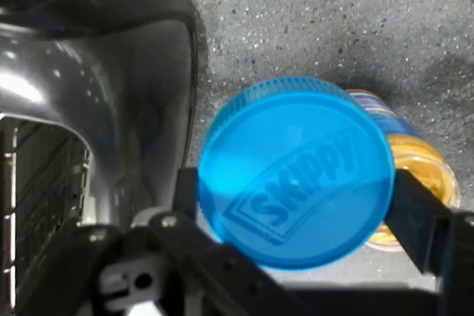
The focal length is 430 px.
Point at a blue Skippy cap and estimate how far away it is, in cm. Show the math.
Pixel: (297, 165)
Edge pixels: (224, 107), (361, 244)
Size in pixels = √((361 − 224)² + (244 − 107)²) = 194 px
Actual size ≈ 7.3 cm
Distance = focal length × actual size ÷ size in pixels = 430 × 7.3 ÷ 194 = 16.2 cm
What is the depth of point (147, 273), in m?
0.115
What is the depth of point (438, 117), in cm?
35.9
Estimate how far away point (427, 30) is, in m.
0.329
